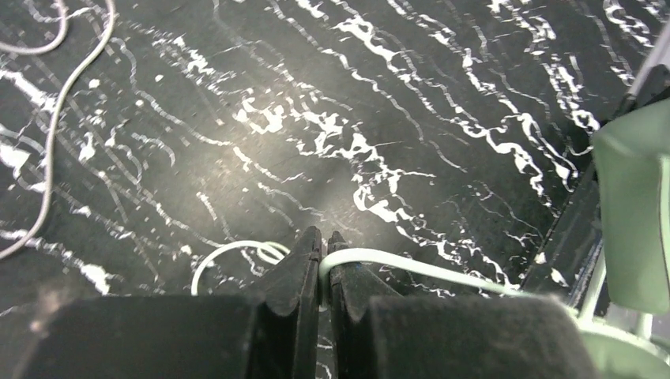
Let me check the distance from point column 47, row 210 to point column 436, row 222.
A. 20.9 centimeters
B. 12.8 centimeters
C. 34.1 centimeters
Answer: C. 34.1 centimeters
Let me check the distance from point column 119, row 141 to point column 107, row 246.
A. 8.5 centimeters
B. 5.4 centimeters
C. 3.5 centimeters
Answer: A. 8.5 centimeters
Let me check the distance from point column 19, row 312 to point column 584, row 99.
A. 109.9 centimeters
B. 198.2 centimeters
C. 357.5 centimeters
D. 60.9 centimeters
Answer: D. 60.9 centimeters
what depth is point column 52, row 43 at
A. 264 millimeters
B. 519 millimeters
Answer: A. 264 millimeters
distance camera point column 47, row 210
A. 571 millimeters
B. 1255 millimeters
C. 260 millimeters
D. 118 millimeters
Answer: C. 260 millimeters
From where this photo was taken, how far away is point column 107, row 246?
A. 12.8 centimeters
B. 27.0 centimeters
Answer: B. 27.0 centimeters
